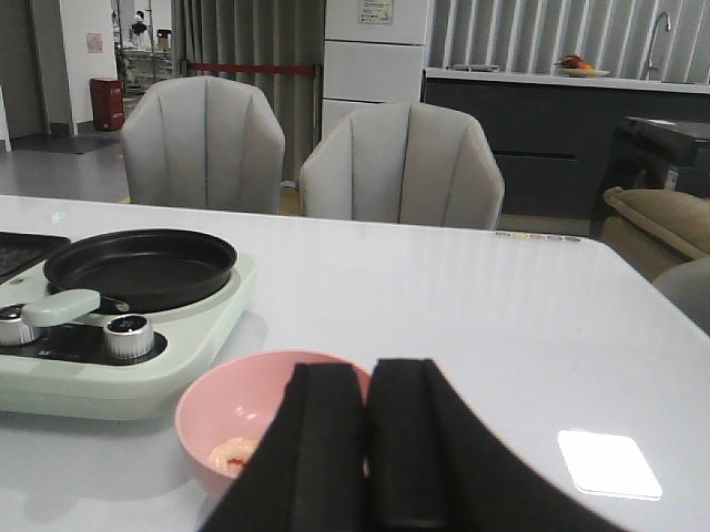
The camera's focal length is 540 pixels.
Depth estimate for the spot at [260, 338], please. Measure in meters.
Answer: The camera is 0.533 m from the spot at [260, 338].
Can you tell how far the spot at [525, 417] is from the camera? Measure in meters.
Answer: About 0.444 m.
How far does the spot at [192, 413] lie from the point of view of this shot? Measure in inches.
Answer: 13.5 in from the camera.
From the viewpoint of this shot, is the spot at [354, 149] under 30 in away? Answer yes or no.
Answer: no
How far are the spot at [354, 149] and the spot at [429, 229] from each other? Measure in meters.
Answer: My estimate is 0.506 m.
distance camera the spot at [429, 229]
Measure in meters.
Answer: Somewhere near 0.899 m.
